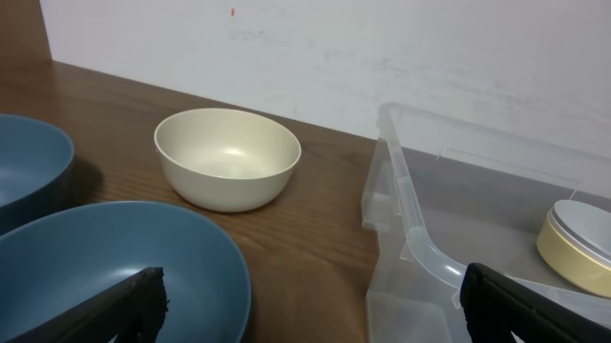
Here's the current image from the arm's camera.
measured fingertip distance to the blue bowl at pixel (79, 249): 0.234 metres
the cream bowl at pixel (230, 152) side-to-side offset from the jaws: Left by 0.109 metres
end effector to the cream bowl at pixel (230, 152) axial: 0.335 metres
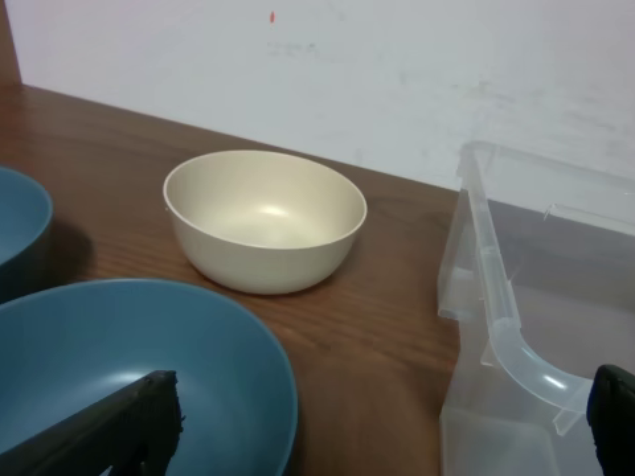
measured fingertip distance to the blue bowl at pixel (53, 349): 0.235 metres
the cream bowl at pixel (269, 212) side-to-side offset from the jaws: Left by 0.109 metres
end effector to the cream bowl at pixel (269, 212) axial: 0.335 metres
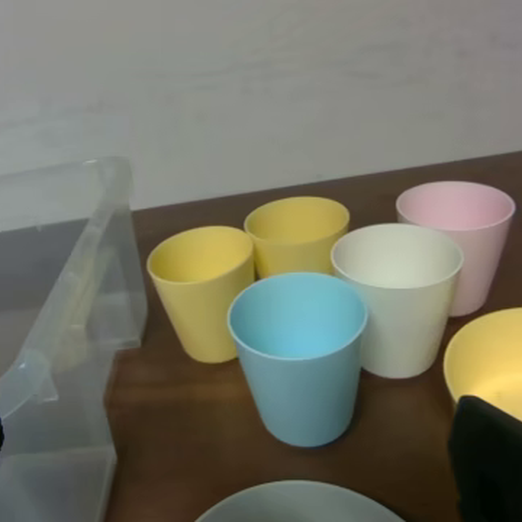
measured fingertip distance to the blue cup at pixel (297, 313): 0.202 metres
